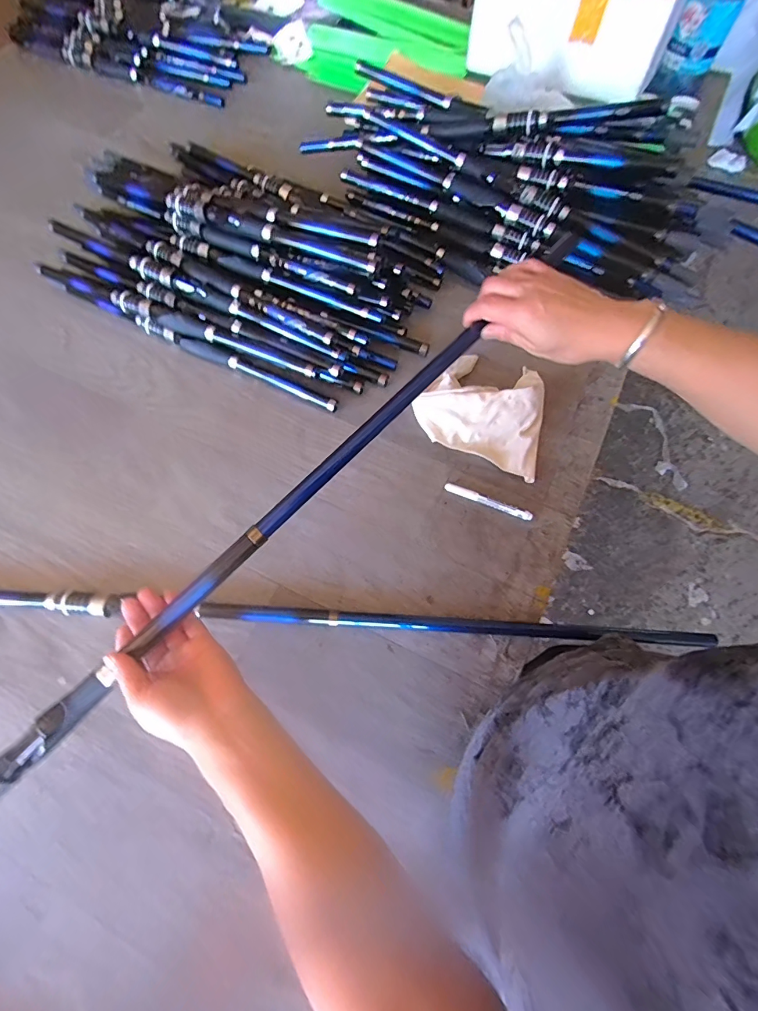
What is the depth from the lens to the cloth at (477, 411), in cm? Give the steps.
Edge pixels: (414, 401), (537, 453)
Physical size across the view ≈ 19.6 cm
Size in the image = sqrt((537 - 414)^2 + (453 - 401)^2) = 134 px
Focal length ≈ 430 px
Distance from the camera = focal length * physical size / size in the image = 430 * 19.6 / 134 = 62.9 cm
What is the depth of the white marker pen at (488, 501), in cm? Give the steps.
Edge pixels: (444, 486), (533, 519)
Physical size across the view ≈ 13.1 cm
Size in the image = sqrt((533 - 444)^2 + (519 - 486)^2) = 95 px
Distance from the camera = focal length * physical size / size in the image = 430 * 13.1 / 95 = 59.3 cm
